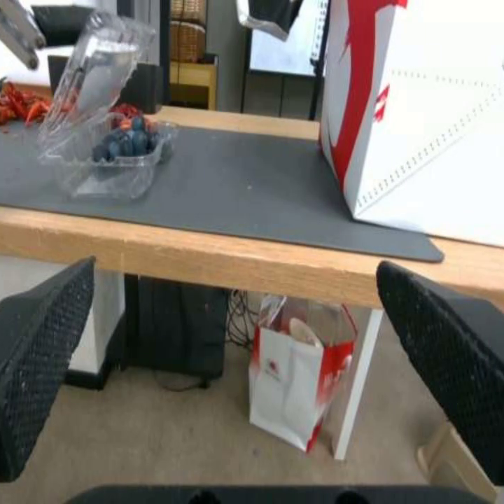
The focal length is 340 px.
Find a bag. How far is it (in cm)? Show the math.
Position in the image: (304, 340)
Endpoints: (249, 364), (340, 381)
Size in the image = sqrt((340 - 249)^2 + (381 - 364)^2) = 93 px
True size ≈ 27.8 cm
Distance = focal length * true size / size in the image = 340 * 27.8 / 93 = 101.6 cm
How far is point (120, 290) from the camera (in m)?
1.36
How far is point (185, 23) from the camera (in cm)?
229.3
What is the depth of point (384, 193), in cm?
32.8
